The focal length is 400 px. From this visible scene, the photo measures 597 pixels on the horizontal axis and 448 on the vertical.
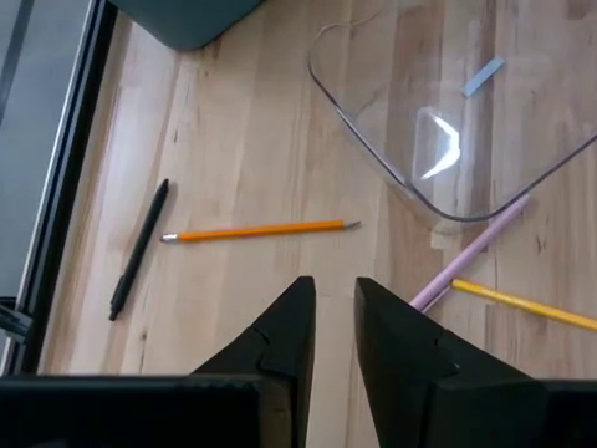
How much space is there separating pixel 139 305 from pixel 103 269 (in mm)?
57

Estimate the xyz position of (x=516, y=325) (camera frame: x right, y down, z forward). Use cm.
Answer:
(16.6, 7.7, 30.2)

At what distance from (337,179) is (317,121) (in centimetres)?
6.2

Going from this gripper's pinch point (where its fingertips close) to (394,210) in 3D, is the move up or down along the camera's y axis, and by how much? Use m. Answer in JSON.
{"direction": "up", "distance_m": 0.031}

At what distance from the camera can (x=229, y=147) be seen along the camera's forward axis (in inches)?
15.61

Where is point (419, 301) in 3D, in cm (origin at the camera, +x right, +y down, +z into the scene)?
(9.7, 6.2, 32.1)

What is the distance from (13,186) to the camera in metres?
1.682

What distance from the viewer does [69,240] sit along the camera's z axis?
0.419 m

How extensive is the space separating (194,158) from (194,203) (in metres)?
0.047

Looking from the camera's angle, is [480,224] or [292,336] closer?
[292,336]

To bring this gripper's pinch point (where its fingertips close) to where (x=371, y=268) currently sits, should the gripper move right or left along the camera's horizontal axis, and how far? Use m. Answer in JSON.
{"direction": "right", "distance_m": 0.050}

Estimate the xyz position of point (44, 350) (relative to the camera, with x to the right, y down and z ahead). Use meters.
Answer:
(-0.252, 0.125, 0.398)

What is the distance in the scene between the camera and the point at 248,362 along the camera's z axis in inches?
2.45

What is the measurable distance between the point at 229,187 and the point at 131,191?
4.27 inches

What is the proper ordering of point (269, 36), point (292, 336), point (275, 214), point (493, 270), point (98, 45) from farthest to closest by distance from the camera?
point (98, 45)
point (269, 36)
point (275, 214)
point (493, 270)
point (292, 336)

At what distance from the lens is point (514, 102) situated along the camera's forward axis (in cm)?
33.8

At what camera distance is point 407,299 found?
1.071ft

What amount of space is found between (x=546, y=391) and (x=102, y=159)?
1.524ft

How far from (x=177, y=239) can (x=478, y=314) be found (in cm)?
27.4

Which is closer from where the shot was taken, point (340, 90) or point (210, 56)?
point (340, 90)

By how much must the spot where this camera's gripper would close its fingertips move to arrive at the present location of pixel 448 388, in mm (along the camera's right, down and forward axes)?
(9, 3, -55)

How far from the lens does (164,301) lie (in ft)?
1.241

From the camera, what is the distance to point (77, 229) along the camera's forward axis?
0.419 metres

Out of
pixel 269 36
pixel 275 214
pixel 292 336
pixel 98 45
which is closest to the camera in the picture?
pixel 292 336

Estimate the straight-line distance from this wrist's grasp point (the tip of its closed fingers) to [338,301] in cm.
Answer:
23.6

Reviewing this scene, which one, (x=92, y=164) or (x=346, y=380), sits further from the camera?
(x=92, y=164)

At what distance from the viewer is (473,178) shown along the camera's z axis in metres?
0.333
